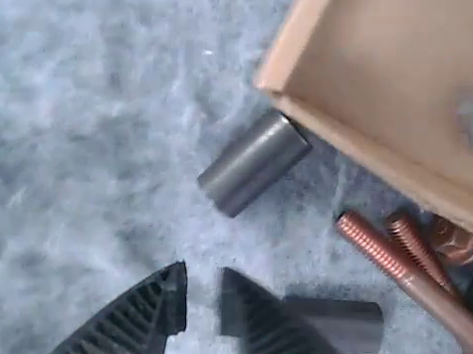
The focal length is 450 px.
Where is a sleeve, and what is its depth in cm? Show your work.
Location: (253, 162)
Edges: (236, 140), (273, 183)
Apparent size = √((273 − 236)² + (183 − 140)²) = 57 px
True size ≈ 1.9 cm
Distance = focal length × true size / apparent size = 450 × 1.9 / 57 = 15.0 cm
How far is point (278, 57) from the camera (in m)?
0.104
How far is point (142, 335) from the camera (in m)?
0.092
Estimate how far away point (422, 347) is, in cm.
17.0
